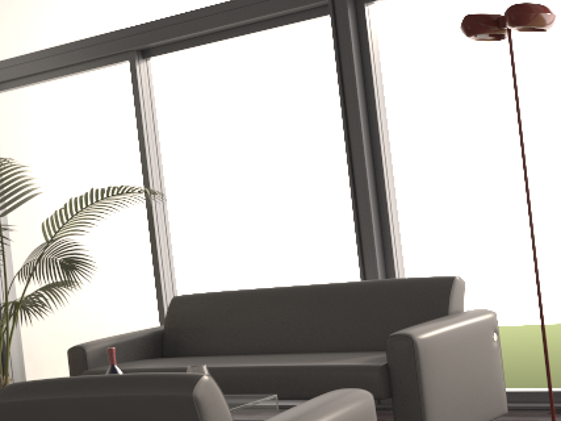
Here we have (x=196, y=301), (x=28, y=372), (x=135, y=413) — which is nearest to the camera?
(x=135, y=413)

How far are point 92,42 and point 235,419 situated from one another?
3249mm

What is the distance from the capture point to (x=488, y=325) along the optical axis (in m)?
5.44

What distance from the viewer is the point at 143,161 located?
724 centimetres

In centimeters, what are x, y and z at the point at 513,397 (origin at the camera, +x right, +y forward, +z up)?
(117, 590, -95)

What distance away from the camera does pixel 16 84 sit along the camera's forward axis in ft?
25.8

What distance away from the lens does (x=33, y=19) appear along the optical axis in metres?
8.83

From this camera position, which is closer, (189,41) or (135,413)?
(135,413)

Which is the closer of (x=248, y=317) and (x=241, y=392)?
(x=241, y=392)

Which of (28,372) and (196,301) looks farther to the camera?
(28,372)

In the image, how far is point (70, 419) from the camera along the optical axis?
306 cm

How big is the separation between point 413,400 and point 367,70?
2070mm

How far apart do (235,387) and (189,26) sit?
246 centimetres

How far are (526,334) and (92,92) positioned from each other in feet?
12.7

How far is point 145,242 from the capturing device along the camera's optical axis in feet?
31.5

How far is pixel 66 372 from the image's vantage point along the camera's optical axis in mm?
8736

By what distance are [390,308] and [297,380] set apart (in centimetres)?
74

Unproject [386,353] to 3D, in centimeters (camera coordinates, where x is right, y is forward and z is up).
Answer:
(45, 498, -61)

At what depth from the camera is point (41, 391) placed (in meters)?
3.09

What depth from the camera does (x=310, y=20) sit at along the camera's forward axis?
6.59m

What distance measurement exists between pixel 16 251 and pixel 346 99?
3277 mm

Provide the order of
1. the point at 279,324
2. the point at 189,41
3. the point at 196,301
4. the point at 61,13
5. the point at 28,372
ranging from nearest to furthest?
the point at 279,324 → the point at 196,301 → the point at 189,41 → the point at 28,372 → the point at 61,13

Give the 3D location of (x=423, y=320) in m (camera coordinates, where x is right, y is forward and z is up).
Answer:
(0.68, 5.55, -0.52)
